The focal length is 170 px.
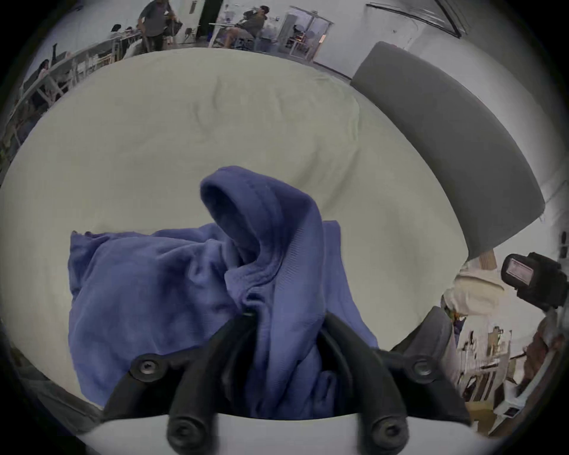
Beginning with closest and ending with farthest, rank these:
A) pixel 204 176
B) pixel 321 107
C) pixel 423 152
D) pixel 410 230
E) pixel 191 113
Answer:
pixel 204 176 < pixel 191 113 < pixel 410 230 < pixel 321 107 < pixel 423 152

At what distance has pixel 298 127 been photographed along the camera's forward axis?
287 millimetres

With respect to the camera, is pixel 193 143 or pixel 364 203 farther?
pixel 364 203

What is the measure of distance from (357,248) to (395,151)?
1.565ft

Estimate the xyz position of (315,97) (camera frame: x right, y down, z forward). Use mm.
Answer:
(96, -413, 424)

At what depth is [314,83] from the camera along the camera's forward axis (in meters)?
0.534

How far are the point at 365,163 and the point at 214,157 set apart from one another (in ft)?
0.960

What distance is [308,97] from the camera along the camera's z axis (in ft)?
1.322

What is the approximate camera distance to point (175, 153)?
0.174 meters

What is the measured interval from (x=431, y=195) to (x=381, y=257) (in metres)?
0.462

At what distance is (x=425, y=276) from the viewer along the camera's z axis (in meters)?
0.238

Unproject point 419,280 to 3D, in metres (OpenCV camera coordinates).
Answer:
(0.237, 0.092, 0.227)

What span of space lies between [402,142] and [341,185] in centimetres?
66.5

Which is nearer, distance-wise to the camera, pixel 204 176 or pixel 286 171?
pixel 204 176

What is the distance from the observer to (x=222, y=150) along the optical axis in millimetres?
199

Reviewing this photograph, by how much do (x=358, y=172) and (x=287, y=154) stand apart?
141 mm

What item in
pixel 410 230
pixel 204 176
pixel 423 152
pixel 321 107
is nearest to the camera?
pixel 204 176

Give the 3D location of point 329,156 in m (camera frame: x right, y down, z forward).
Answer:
(0.078, -0.126, 0.272)

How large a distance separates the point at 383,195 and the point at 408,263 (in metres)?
0.135

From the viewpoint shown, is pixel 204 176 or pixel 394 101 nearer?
pixel 204 176

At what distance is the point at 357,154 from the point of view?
32.0cm

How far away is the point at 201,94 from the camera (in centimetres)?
25.0

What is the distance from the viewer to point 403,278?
213mm
